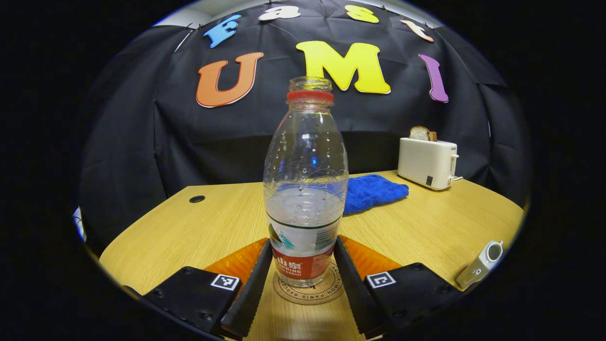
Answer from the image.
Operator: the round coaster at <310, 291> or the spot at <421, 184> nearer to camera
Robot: the round coaster at <310, 291>
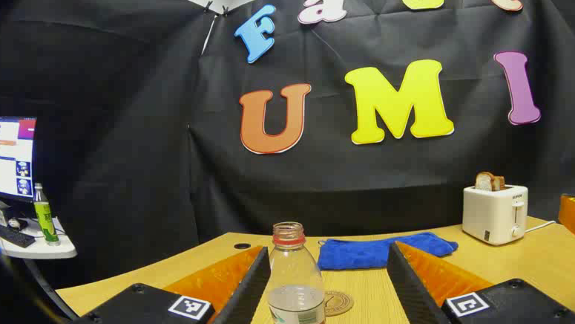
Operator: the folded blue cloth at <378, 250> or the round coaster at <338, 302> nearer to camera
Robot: the round coaster
